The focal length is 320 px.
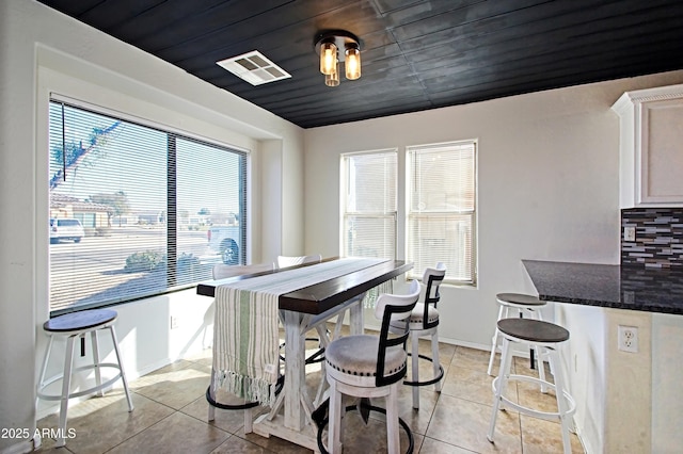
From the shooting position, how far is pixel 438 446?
1.90m

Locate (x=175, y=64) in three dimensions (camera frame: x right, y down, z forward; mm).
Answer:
(-1379, -1352, 2619)

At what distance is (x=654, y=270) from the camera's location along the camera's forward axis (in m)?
2.49

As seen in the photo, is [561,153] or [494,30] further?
[561,153]

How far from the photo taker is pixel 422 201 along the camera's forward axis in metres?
3.75

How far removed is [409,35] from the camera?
217 centimetres

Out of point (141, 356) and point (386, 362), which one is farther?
point (141, 356)

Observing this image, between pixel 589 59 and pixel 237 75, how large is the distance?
2863 millimetres

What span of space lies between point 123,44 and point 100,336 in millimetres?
2209

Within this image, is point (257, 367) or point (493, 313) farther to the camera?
point (493, 313)

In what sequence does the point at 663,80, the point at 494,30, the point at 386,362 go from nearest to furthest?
the point at 386,362 → the point at 494,30 → the point at 663,80

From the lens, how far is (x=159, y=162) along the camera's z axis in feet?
9.68

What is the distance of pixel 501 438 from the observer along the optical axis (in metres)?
1.97

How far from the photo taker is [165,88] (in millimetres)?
2596

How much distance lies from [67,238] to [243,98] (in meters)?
2.02

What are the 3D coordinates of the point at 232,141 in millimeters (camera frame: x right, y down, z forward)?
(-1280, -1005, 3689)

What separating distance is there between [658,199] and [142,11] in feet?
12.4

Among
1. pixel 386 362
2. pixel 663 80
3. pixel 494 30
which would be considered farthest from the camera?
pixel 663 80

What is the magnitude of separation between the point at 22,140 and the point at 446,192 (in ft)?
11.6

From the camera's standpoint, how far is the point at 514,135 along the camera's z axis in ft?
10.4

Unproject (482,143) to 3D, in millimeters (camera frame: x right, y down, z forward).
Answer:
(1482, -878, 3305)

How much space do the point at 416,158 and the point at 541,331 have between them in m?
2.41

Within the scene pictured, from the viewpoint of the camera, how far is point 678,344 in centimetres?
151
